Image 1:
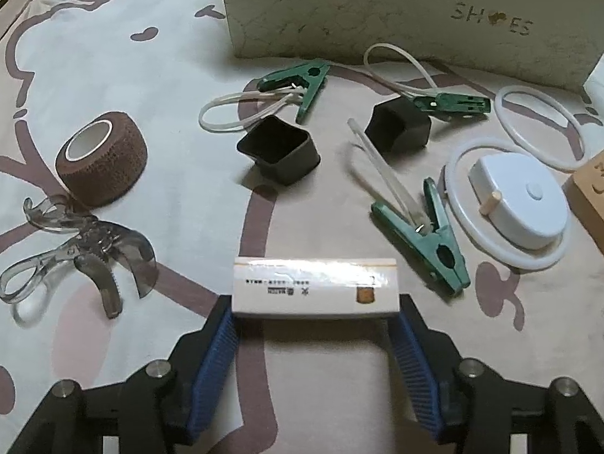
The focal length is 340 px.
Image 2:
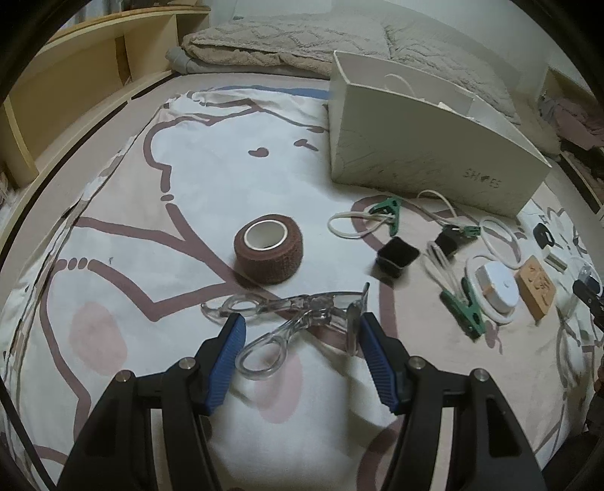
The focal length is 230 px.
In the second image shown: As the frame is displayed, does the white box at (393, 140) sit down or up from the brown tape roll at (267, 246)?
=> up
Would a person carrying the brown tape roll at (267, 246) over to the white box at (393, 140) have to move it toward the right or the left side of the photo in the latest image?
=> right
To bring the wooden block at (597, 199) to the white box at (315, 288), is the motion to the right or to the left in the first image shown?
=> left
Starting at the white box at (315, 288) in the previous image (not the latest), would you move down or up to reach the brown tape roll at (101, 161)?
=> up
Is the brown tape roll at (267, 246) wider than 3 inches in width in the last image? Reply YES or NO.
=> NO
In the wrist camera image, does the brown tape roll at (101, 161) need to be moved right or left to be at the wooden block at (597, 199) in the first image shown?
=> right
